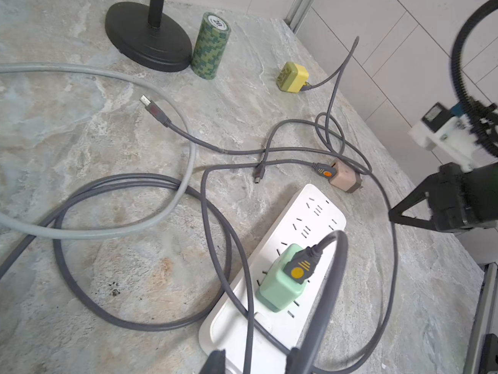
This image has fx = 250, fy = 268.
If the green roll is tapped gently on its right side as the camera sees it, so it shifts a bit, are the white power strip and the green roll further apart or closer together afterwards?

Further apart

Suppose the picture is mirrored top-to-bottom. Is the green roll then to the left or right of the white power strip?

Left

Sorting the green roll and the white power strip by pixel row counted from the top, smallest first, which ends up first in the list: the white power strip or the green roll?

The green roll

